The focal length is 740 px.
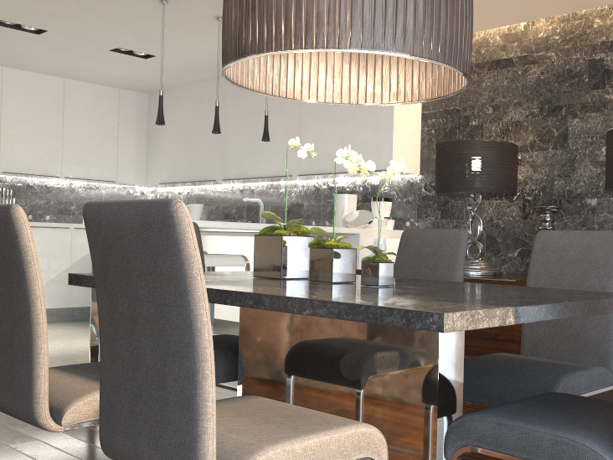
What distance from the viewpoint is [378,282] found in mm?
2220

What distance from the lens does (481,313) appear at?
1519 millimetres

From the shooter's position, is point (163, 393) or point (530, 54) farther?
point (530, 54)

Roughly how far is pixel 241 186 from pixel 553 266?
5284 millimetres

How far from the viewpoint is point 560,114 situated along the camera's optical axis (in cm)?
513

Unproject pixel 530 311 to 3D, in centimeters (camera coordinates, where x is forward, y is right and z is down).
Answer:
(165, 51, 19)

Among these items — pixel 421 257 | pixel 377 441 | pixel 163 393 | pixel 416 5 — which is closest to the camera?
pixel 163 393

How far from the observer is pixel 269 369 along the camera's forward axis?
8.29 feet

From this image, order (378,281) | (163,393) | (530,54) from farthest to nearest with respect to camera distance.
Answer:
(530,54)
(378,281)
(163,393)

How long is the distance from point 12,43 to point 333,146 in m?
2.86

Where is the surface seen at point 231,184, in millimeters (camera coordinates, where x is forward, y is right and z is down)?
(7900, -782, -476)

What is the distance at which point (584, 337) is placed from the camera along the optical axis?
8.68 feet

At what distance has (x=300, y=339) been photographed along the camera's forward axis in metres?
2.42

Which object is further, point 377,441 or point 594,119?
point 594,119

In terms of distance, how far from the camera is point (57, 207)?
26.9ft

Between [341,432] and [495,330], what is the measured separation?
3297 mm

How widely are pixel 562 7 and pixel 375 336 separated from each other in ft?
11.6

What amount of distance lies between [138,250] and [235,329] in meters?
5.36

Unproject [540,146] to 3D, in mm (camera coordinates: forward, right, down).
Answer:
(5244, 1703, -611)

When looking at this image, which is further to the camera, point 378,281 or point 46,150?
point 46,150

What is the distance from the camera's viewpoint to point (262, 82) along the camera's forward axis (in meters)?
2.50

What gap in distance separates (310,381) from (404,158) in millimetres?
3785

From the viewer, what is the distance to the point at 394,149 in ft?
19.2
